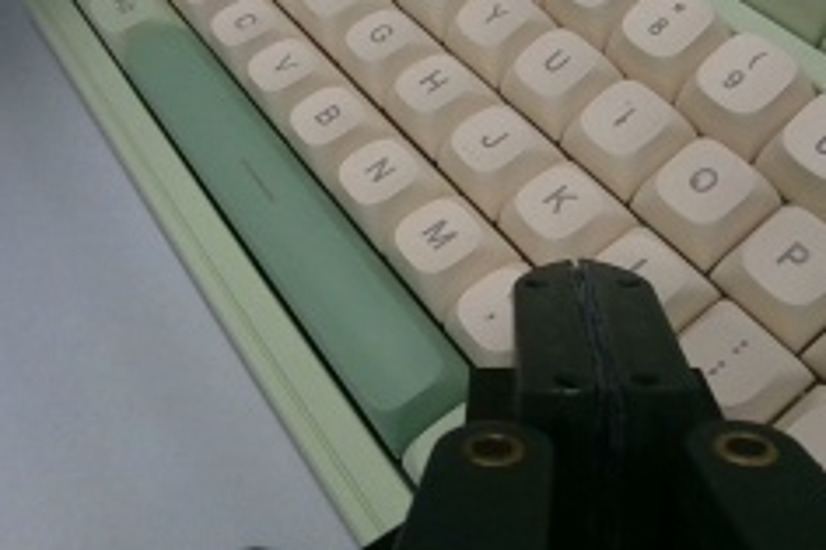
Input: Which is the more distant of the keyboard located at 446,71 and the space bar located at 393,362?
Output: keyboard
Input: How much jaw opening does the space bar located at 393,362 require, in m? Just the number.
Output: 0.018
